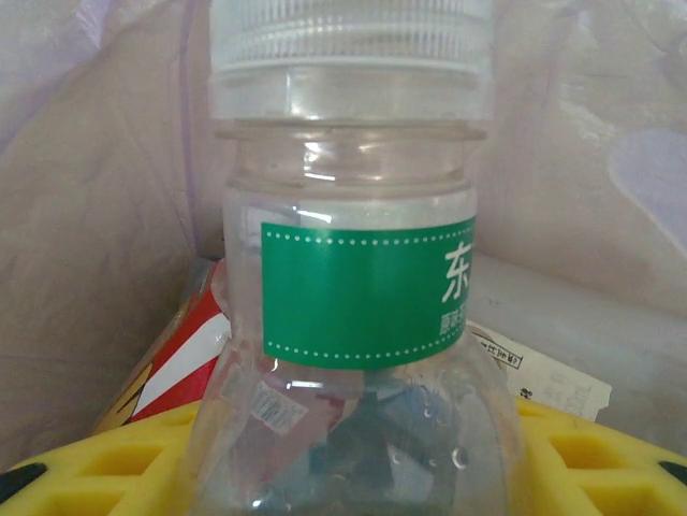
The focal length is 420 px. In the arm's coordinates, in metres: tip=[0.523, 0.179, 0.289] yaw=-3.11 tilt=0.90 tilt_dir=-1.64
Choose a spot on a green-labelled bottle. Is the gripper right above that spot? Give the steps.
Green-labelled bottle: pixel (360, 290)
Spot straight below the gripper: (349, 417)
Error right in the image ≈ -0.003 m
Error up in the image ≈ 0.014 m
Image right, in the arm's axes = (cos(yaw), sin(yaw)) = (cos(-3.11), sin(-3.11)) = (-1.000, -0.032)
Image up, in the arm's axes = (-sin(yaw), cos(yaw)) = (0.032, -1.000)
Move = error right × image right + error up × image up = -0.003 × (-1.000, -0.032) + 0.014 × (0.032, -1.000) = (0.003, -0.014) m
Goal = tip + move = (0.523, 0.179) + (0.003, -0.014) = (0.526, 0.165) m
Distance to move = √(0.003² + (-0.014)²) = 0.014 m
Lined up (within 0.02 m)? 0.014 < 0.02, so yes
